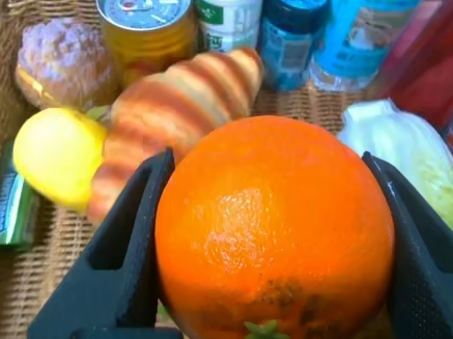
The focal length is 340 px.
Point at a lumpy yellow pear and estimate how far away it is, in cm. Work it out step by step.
Position in the image: (59, 141)
Edge pixels: (43, 195), (71, 110)
Span in the image = sqrt((71 - 43)^2 + (195 - 110)^2) = 89 px
Actual span: about 5.6 cm
Distance from the camera = focal length * actual span / span in the image = 340 * 5.6 / 89 = 21.4 cm
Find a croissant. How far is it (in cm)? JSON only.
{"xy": [183, 101], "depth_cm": 18.2}
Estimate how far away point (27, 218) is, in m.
0.228
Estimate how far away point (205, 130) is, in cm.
18.2
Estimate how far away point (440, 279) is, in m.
0.081
